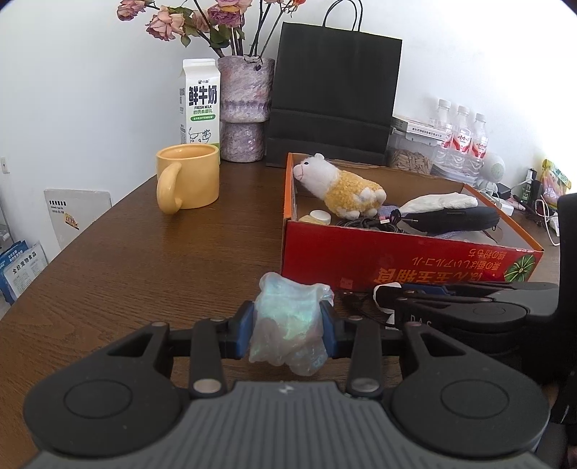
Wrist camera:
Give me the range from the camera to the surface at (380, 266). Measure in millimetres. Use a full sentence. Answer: The distance from the camera to the surface at (380, 266) is 229 mm.
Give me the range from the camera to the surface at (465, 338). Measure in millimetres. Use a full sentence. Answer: The distance from the camera to the surface at (465, 338) is 106 mm.
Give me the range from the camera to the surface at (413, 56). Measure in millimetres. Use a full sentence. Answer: The distance from the camera to the surface at (413, 56) is 493 mm.
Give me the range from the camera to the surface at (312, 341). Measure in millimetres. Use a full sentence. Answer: The distance from the camera to the surface at (312, 341) is 126 mm.
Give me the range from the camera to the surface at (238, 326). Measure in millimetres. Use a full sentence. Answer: The distance from the camera to the surface at (238, 326) is 102 mm.
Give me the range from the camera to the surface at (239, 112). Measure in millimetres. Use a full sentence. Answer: The distance from the camera to the surface at (239, 112) is 504 mm.
